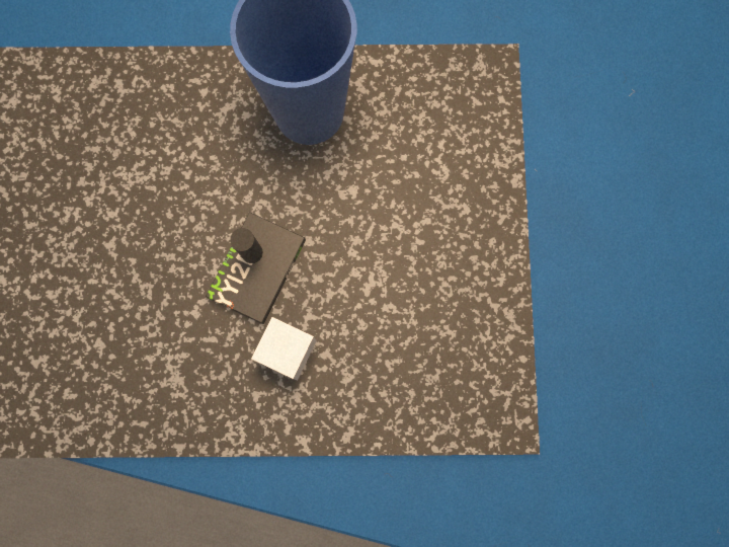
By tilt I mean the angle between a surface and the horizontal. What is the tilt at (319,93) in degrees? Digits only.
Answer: 85
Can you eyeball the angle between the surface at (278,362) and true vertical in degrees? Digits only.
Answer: 90
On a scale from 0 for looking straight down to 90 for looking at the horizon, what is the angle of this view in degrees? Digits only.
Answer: 11
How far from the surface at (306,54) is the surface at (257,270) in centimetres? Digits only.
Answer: 14.7
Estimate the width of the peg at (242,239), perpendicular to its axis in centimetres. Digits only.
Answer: 1.5
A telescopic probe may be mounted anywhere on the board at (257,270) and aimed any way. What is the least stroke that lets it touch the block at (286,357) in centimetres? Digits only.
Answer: 0.8
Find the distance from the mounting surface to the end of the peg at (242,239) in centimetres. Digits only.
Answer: 3.9
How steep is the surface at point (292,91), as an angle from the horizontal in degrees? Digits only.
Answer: 86
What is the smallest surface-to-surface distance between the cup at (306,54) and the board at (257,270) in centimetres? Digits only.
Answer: 5.9
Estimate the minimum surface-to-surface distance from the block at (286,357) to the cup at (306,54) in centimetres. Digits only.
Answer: 12.2
